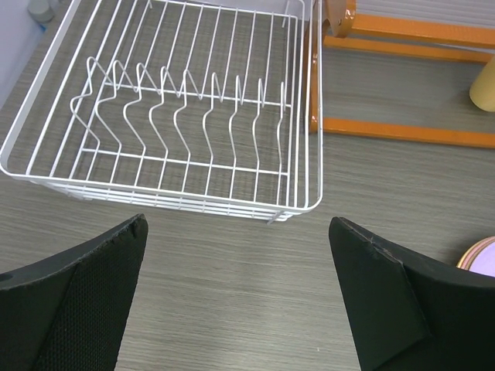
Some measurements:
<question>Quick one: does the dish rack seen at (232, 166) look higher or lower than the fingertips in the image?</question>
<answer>higher</answer>
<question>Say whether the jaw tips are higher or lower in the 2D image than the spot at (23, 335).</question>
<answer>higher</answer>
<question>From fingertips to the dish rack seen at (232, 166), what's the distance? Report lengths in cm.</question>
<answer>27.1cm</answer>
